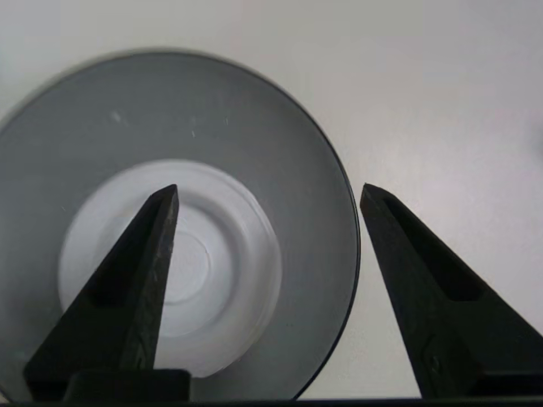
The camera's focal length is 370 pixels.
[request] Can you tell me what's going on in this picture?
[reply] A gripper's two dark jaws reach over a round grey dish with a smaller white, ringed dish-like object inside it, all on a pale surface.
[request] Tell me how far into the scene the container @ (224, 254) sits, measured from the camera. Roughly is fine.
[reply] Around 22 cm.
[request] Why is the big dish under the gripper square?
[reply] It isn't square; the big dish is round.
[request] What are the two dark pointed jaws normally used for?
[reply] Gripping and picking things up.
